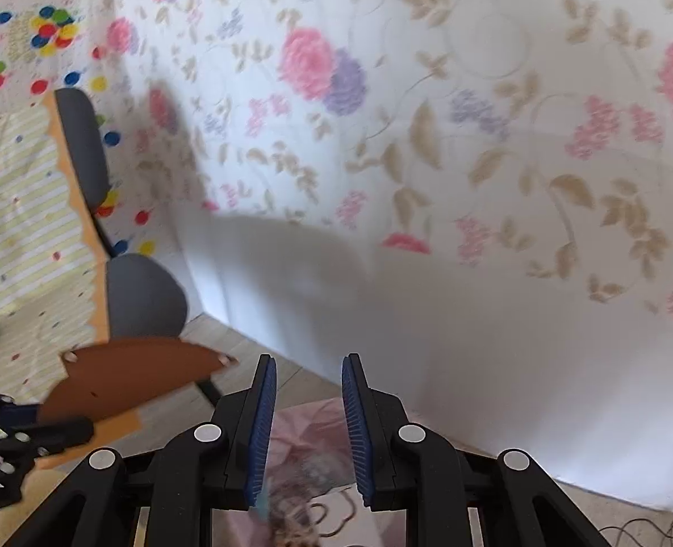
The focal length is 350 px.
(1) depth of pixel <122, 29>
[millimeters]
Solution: 633 millimeters
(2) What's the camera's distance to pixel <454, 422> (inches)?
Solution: 24.3 inches
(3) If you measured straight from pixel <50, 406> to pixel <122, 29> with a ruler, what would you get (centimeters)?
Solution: 97.0 centimeters
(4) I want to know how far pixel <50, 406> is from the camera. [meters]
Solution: 0.139 meters
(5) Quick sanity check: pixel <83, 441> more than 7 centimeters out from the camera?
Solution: yes
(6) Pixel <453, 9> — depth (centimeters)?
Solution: 28.2 centimeters
